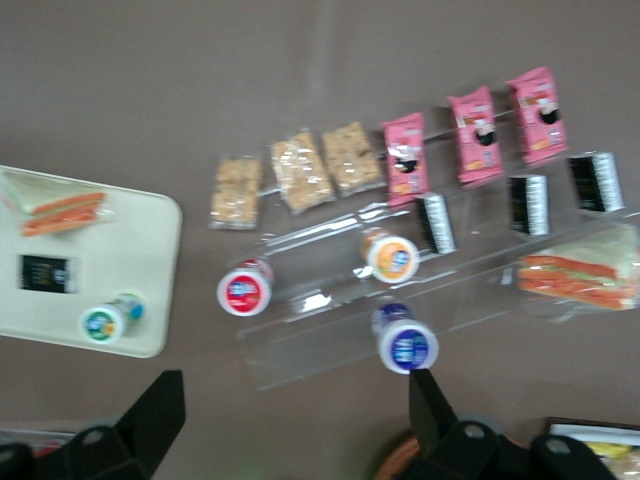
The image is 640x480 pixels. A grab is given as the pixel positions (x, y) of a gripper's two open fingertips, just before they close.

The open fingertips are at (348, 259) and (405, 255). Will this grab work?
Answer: No

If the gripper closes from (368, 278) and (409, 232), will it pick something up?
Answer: Yes

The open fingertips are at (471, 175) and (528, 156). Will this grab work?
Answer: No

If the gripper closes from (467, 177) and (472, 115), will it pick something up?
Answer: No

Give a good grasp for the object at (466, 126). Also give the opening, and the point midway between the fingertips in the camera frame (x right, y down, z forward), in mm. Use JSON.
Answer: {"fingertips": [[441, 156], [498, 137]], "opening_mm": 88, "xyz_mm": [213, -137, 560]}

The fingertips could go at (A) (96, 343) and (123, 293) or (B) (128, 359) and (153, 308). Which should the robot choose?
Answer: A

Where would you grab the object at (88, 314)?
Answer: [[96, 298], [127, 340]]

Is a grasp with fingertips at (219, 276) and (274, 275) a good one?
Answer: Yes

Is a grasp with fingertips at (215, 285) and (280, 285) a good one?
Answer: Yes

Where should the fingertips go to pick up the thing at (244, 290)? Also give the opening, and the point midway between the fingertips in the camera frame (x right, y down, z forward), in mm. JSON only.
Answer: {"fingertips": [[221, 269], [275, 304]], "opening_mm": 79, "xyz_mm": [-93, 57, 474]}

